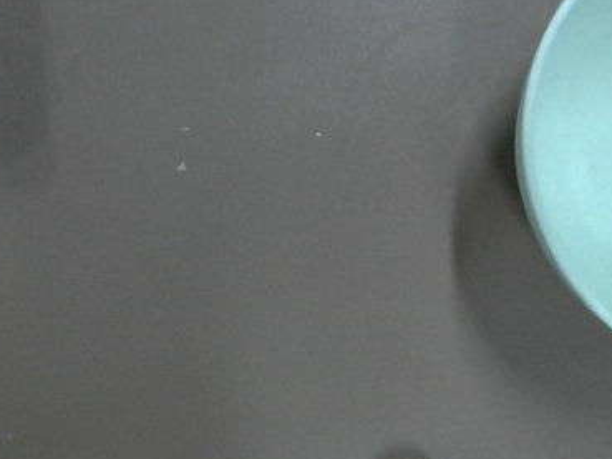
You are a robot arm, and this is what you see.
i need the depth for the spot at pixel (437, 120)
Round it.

26cm.

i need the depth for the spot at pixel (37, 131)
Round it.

26cm.

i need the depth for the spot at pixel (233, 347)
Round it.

26cm.

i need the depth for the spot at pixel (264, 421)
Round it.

26cm.

